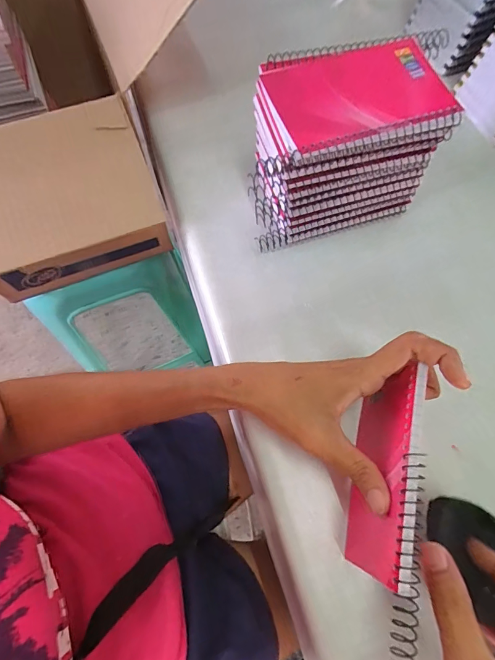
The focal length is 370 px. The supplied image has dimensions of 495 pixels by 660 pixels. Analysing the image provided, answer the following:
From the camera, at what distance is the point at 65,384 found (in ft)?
0.98

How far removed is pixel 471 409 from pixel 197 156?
0.35 meters

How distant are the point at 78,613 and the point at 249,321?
26.7 cm

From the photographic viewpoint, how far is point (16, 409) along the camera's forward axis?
0.947 feet

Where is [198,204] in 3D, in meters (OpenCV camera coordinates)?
(-0.050, -0.127, 0.370)

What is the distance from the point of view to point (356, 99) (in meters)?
0.27

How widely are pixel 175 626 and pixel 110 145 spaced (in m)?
0.46

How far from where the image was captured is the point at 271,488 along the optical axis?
0.29 m

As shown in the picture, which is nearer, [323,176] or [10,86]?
[323,176]

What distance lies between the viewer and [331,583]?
262 millimetres

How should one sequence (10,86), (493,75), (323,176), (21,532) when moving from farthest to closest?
1. (10,86)
2. (493,75)
3. (323,176)
4. (21,532)

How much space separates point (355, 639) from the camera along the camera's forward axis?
246 millimetres

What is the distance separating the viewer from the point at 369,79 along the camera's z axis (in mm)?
275

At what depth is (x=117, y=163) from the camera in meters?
0.35

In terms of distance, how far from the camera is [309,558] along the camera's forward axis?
271 millimetres

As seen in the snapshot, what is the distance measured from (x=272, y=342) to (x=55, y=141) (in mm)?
281

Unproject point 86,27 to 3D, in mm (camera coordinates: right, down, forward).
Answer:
(-223, -418, 506)

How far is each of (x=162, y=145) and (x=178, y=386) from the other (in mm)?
270

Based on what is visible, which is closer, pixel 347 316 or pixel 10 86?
pixel 347 316

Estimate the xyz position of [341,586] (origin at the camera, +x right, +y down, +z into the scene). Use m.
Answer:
(0.067, 0.182, 0.260)

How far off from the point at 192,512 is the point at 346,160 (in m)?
0.40

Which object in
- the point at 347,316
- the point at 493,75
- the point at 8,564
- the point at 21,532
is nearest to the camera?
the point at 8,564

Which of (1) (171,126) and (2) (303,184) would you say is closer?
(2) (303,184)
